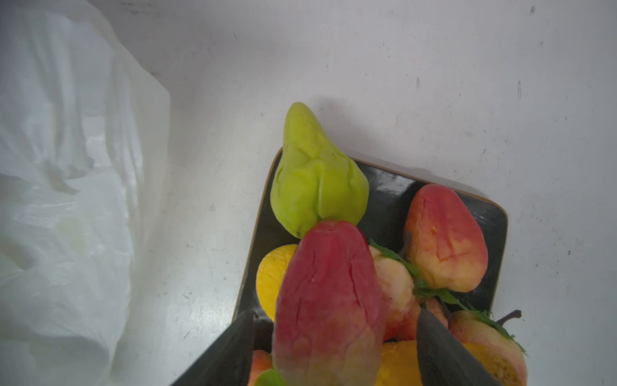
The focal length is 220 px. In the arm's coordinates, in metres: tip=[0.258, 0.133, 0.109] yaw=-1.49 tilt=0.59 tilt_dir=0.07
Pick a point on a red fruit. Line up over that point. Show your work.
Red fruit: pixel (329, 301)
Spot straight below the gripper: (325, 321)
Gap right in the picture: about 0.001 m
Gap up in the picture: about 0.010 m
Picture right, in the arm's axes = (cos(yaw), sin(yaw)) = (cos(-1.49), sin(-1.49)) = (0.081, -0.997)
Picture up, in the arm's axes = (-sin(yaw), cos(yaw)) = (0.997, 0.081)
Move = gap right * picture right + gap up * picture up = 0.001 * (0.081, -0.997) + 0.010 * (0.997, 0.081) = (0.010, 0.000) m
Target = tip + move = (0.258, 0.133) + (0.010, 0.000) = (0.268, 0.133) m
Length of the move = sqrt(0.010^2 + 0.000^2) = 0.010 m
Already lined up (within 0.02 m)? 0.010 < 0.02, so yes
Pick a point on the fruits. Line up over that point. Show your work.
Fruits: pixel (444, 240)
Spot straight below the gripper: (325, 321)
Gap right in the picture: about 0.083 m
Gap up in the picture: about 0.029 m
Picture right, in the arm's axes = (cos(yaw), sin(yaw)) = (cos(-1.49), sin(-1.49)) = (0.081, -0.997)
Picture up, in the arm's axes = (-sin(yaw), cos(yaw)) = (0.997, 0.081)
Move = gap right * picture right + gap up * picture up = 0.083 * (0.081, -0.997) + 0.029 * (0.997, 0.081) = (0.036, -0.080) m
Target = tip + move = (0.258, 0.133) + (0.036, -0.080) = (0.294, 0.053) m
Length of the move = sqrt(0.036^2 + (-0.080)^2) = 0.088 m
Already lined up (within 0.02 m)? 0.088 >= 0.02, so no
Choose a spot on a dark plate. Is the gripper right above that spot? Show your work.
Dark plate: pixel (387, 197)
Spot straight below the gripper: (325, 321)
Gap right in the picture: about 0.057 m
Gap up in the picture: about 0.061 m
Picture right, in the arm's axes = (cos(yaw), sin(yaw)) = (cos(-1.49), sin(-1.49)) = (0.081, -0.997)
Picture up, in the arm's axes = (-sin(yaw), cos(yaw)) = (0.997, 0.081)
Move = gap right * picture right + gap up * picture up = 0.057 * (0.081, -0.997) + 0.061 * (0.997, 0.081) = (0.065, -0.052) m
Target = tip + move = (0.258, 0.133) + (0.065, -0.052) = (0.323, 0.081) m
Length of the move = sqrt(0.065^2 + (-0.052)^2) = 0.083 m
Lined up (within 0.02 m)? 0.083 >= 0.02, so no
